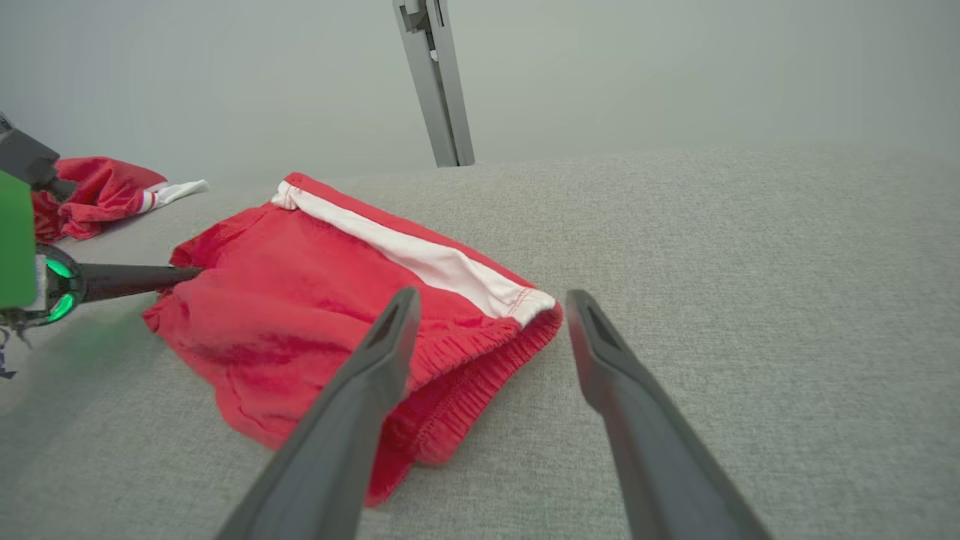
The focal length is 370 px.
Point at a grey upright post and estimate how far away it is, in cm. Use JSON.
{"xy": [439, 82], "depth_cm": 64.1}
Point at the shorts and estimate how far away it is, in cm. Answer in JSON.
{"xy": [315, 300], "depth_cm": 23.1}
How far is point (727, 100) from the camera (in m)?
0.579
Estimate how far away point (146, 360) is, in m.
0.239
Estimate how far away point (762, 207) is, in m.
0.255
